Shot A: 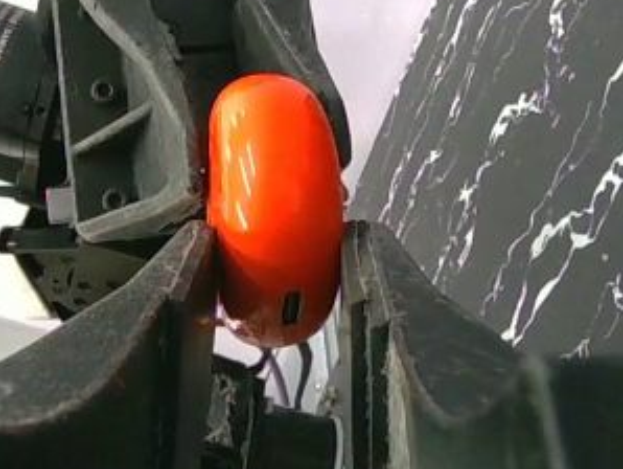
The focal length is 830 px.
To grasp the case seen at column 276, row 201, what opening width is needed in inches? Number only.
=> 0.9
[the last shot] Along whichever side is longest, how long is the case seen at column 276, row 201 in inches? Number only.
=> 1.8
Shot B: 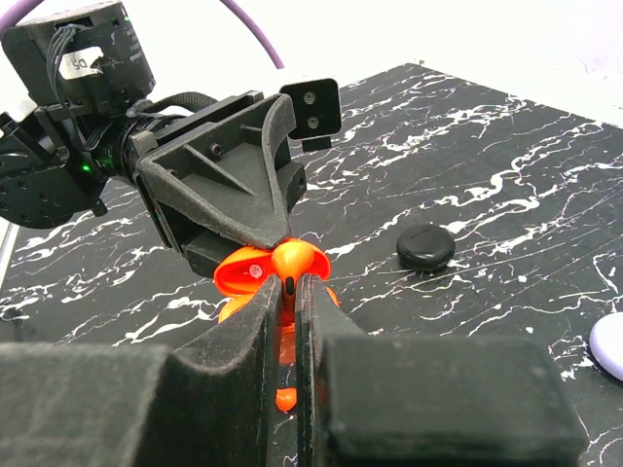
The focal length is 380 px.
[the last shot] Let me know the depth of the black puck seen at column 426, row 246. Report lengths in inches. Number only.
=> 12.7
